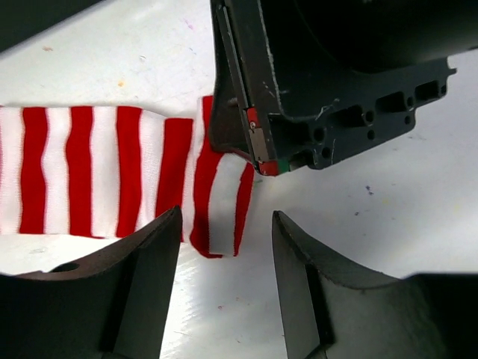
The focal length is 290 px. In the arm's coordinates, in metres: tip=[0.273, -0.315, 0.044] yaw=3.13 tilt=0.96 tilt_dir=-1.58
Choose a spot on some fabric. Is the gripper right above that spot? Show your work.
Fabric: at (87, 171)
Spot straight below the gripper: (228, 214)
Offset right in the picture ~ -0.090 m
Offset up in the picture ~ 0.025 m
Picture right, in the arm's axes = (cos(yaw), sin(yaw)) = (cos(3.13), sin(3.13)) = (-1.000, 0.012)
Picture up, in the arm's axes = (-sin(yaw), cos(yaw)) = (-0.012, -1.000)
Move = offset right * picture right + offset up * picture up = -0.090 * (-1.000, 0.012) + 0.025 * (-0.012, -1.000) = (0.090, -0.026) m
Target = tip + move = (0.273, -0.315) + (0.090, -0.026) = (0.363, -0.341) m
Length of the move = sqrt(0.090**2 + (-0.026)**2) = 0.094 m
Lined up (within 0.02 m)? 0.094 >= 0.02, so no
